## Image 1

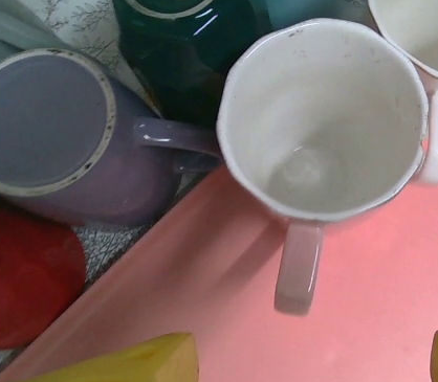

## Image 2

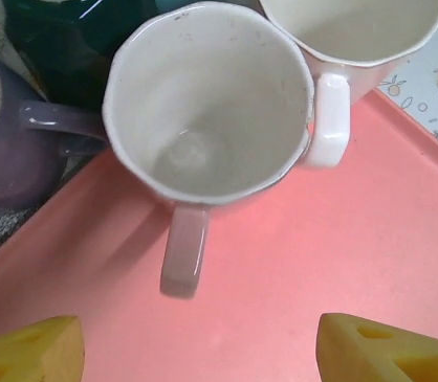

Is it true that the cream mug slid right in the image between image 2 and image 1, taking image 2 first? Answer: yes
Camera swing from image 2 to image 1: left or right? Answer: left
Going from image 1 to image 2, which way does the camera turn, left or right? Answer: right
